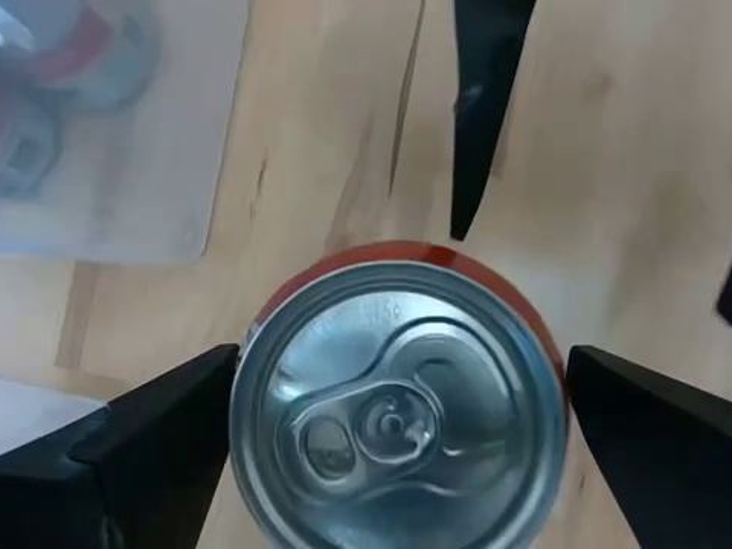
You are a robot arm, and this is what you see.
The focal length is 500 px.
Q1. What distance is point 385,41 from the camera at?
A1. Around 21.1 centimetres.

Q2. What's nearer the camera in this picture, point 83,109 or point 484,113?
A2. The nearer one is point 484,113.

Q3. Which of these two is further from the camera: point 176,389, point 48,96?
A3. Point 48,96 is further.

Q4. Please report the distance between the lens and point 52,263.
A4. I'd say 21.5 centimetres.

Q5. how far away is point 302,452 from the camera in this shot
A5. I'd estimate 9.2 centimetres.

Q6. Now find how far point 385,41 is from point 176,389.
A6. approx 18.1 centimetres

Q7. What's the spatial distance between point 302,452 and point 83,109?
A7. Estimated: 20.3 centimetres.

